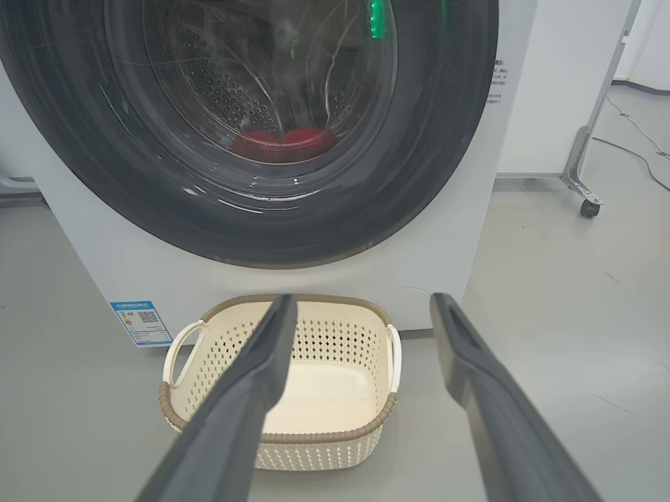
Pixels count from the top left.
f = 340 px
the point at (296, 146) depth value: 49 cm
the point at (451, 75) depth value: 35 cm
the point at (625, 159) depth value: 142 cm
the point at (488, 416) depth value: 6 cm
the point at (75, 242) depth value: 50 cm
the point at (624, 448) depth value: 46 cm
